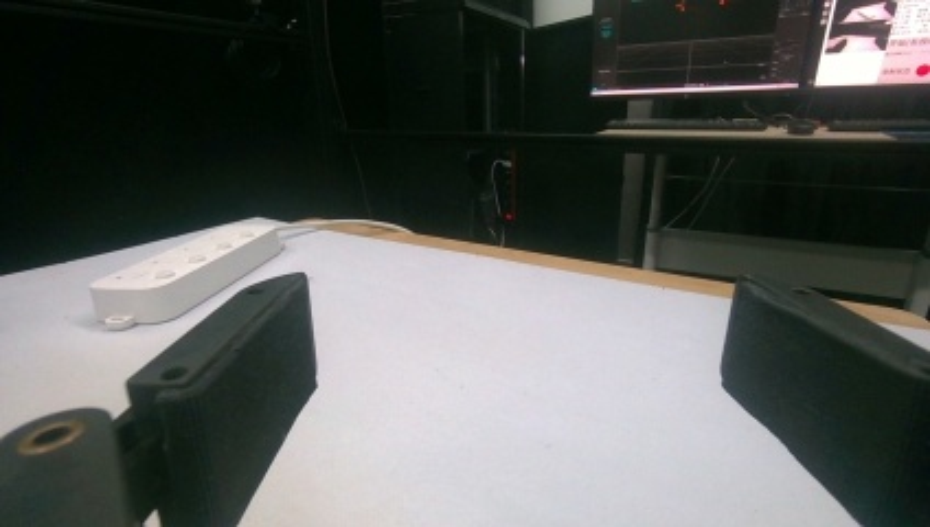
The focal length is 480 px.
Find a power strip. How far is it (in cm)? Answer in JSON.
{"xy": [187, 271], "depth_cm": 41.4}
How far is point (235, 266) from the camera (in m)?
0.473
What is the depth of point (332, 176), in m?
1.644
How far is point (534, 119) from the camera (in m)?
2.220
